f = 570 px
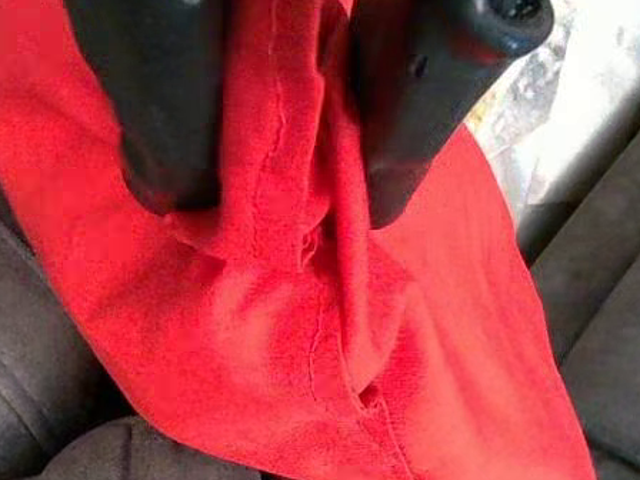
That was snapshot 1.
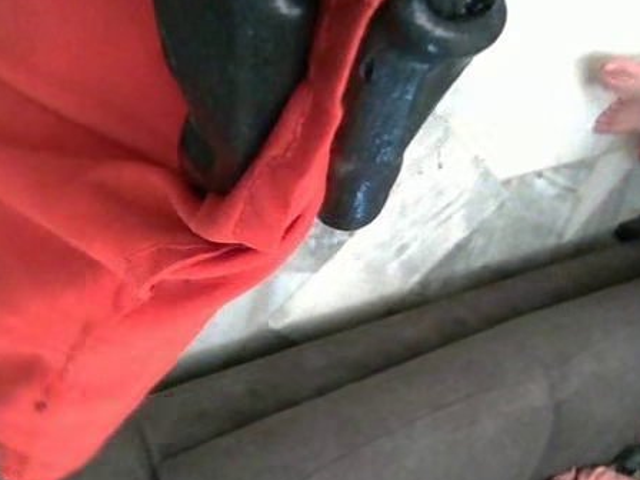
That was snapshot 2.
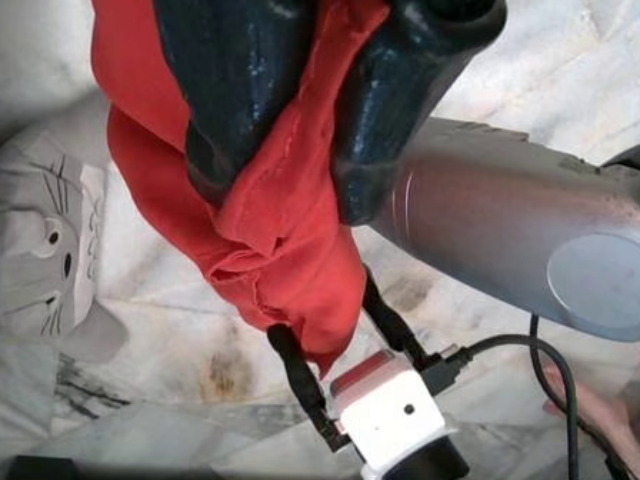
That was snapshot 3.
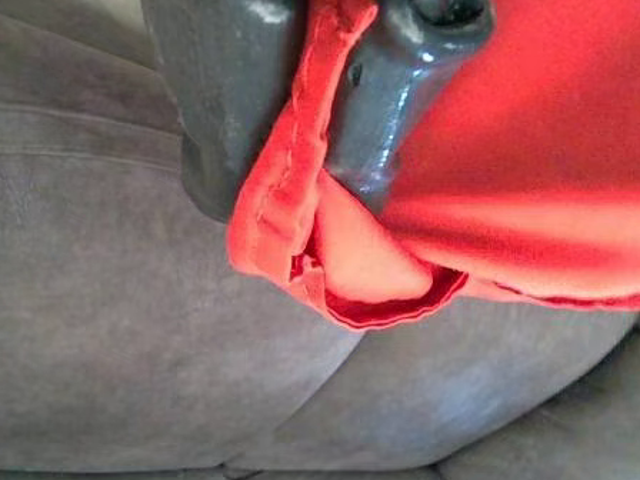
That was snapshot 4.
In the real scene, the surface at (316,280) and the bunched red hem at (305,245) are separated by 0.3 in, point to point.
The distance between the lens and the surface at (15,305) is 19.4 in.
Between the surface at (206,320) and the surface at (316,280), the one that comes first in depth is the surface at (316,280).
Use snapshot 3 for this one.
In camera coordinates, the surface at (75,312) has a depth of 36.5 in.
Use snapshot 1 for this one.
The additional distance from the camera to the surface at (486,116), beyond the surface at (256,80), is 33.0 in.
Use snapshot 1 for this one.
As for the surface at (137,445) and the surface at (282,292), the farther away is the surface at (137,445).
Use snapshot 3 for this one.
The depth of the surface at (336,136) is 2.6 in.
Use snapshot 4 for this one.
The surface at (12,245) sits 17.9 in from the camera.
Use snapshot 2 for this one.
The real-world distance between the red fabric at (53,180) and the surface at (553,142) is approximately 52.1 in.
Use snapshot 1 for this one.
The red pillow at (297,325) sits 3.5 in from the camera.
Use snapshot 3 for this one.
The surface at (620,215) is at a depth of 10.4 in.
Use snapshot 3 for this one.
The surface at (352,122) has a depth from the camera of 2.5 in.
